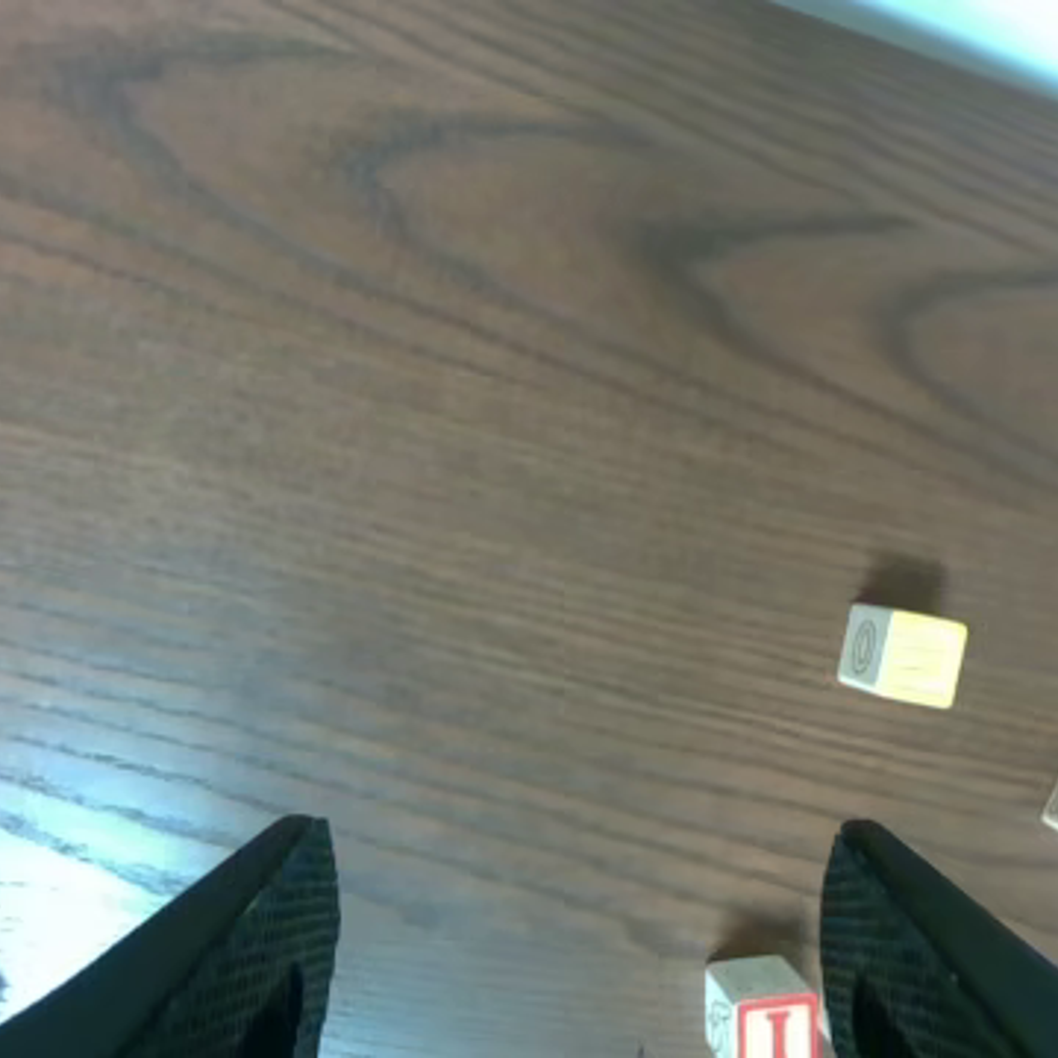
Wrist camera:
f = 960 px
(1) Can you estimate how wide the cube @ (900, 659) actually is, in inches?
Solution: Approximately 1.5 in.
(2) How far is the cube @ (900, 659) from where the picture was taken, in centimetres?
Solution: Its depth is about 33.3 cm.
